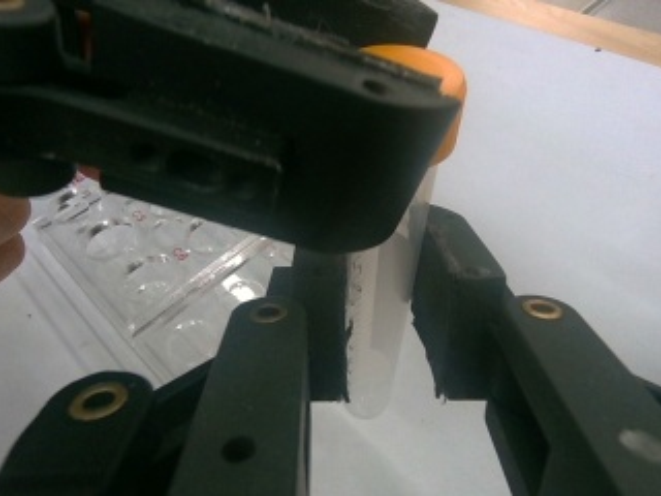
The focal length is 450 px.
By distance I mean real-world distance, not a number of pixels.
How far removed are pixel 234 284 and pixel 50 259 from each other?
10.2 centimetres

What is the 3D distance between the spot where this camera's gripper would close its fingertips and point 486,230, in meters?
0.137

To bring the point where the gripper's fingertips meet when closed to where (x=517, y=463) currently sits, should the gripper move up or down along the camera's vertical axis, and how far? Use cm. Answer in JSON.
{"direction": "down", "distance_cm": 2.7}

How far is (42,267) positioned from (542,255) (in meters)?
0.253

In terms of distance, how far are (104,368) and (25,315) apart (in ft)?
0.179

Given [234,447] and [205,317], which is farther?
[205,317]

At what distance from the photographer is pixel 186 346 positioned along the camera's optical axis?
0.200m

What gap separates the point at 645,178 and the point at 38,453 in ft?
0.970

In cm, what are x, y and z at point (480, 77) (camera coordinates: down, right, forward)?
(-12.4, 10.9, 32.2)

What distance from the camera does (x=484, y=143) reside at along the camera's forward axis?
0.275 metres

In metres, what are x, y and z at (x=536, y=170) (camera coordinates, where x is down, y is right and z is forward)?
(-0.045, 0.120, 0.257)

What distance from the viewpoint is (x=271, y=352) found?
0.064 m

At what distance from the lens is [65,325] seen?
0.211 meters

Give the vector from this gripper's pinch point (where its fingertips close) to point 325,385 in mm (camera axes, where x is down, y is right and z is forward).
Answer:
(18, -14, -32)

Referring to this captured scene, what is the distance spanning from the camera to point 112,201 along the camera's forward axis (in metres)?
0.259

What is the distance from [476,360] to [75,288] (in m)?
0.209

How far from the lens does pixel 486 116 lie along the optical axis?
292 millimetres

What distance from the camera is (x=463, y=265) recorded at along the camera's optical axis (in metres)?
0.077

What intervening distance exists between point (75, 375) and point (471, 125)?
0.259m

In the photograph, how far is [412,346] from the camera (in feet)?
0.633

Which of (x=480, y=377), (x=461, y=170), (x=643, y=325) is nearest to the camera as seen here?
(x=480, y=377)

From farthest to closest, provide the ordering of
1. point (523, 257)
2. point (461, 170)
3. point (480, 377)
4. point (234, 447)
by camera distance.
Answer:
point (461, 170), point (523, 257), point (480, 377), point (234, 447)

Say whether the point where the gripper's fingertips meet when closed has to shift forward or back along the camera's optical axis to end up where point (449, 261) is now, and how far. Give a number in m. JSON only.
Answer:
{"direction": "back", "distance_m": 0.033}

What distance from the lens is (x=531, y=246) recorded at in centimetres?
22.2

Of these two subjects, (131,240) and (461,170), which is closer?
(131,240)

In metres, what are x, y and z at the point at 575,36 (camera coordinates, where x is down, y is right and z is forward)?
(-0.190, 0.220, 0.392)

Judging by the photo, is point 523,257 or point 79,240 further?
point 79,240
